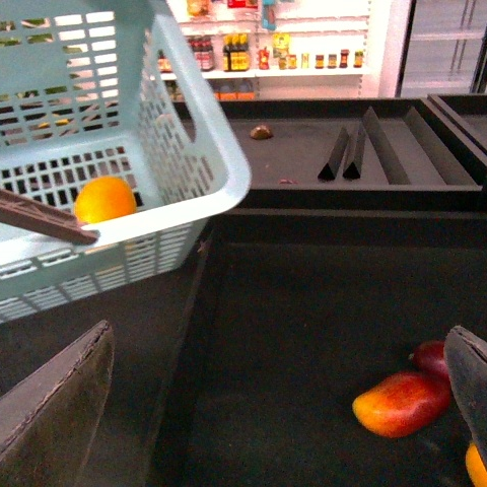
Does the TCP fall short of the red-blushed fruit located at (404, 403) after 200mm along its heading?

yes

my fingertips and the small yellow fruit located at (107, 198): how far apart? Answer in millimetres.

around 340mm

Please estimate how far the basket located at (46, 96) lies ahead of the gripper tips along its pointing axis. Answer in millimetres.

around 376mm

Homework: in the wrist camera image, how far above or below the gripper axis is the red-blushed fruit located at (404, 403)? Answer in millimetres.

down by 325mm

In this picture, the basket is left of the gripper or right?

left

Quick one: lateral offset from the jaws to the red-blushed fruit located at (404, 403)? Answer in millimetres.

right by 178mm

